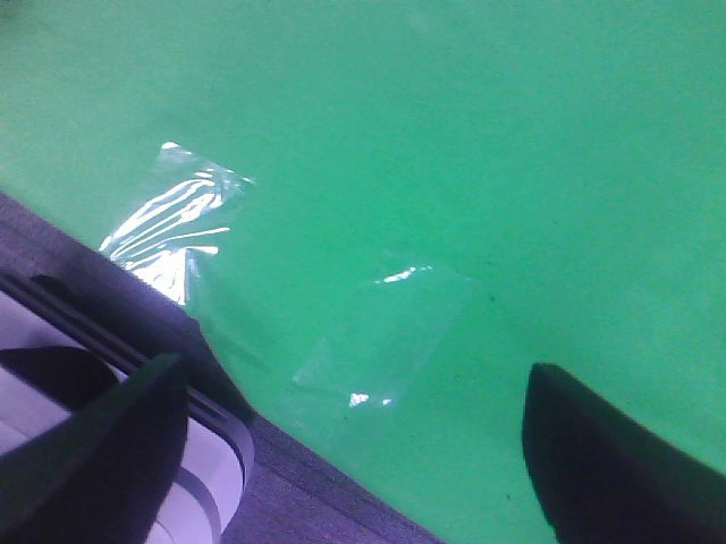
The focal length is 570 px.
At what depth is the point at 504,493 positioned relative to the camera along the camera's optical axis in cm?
33.5

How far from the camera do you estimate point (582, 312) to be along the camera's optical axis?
13.56 inches

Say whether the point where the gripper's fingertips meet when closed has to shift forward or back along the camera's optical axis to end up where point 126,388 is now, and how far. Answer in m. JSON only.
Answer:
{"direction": "back", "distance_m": 0.024}

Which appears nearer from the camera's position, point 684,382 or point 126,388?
point 126,388

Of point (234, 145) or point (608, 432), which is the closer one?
point (608, 432)

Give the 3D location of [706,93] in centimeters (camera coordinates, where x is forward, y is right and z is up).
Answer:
(35.7, 21.3, 9.9)

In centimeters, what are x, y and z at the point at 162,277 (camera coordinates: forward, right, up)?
(33.5, -11.8, -1.5)

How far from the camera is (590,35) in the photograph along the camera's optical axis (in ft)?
1.165

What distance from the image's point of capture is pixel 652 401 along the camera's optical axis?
1.126 feet

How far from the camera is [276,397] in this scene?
33.3cm

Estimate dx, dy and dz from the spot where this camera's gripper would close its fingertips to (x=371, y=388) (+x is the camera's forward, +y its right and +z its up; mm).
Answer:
(215, 4, -50)

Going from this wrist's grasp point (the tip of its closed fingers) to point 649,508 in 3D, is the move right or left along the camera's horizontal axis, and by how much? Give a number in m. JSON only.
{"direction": "right", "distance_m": 0.038}

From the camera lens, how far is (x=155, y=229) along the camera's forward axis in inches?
13.24

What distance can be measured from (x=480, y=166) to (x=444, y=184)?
25mm

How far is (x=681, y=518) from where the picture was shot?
70 mm

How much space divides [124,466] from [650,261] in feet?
1.107

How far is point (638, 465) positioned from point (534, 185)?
284 millimetres

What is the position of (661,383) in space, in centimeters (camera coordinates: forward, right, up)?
(34.4, 17.9, -8.0)

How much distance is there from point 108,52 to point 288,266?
167mm

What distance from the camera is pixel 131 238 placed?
0.336 meters

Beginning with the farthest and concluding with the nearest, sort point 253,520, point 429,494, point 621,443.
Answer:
point 253,520 → point 429,494 → point 621,443

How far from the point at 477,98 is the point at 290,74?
114 millimetres

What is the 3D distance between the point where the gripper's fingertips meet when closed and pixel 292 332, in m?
0.220

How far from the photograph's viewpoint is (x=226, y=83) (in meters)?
0.342

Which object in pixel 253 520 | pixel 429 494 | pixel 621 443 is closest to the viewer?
pixel 621 443

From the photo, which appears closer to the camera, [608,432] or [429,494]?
[608,432]
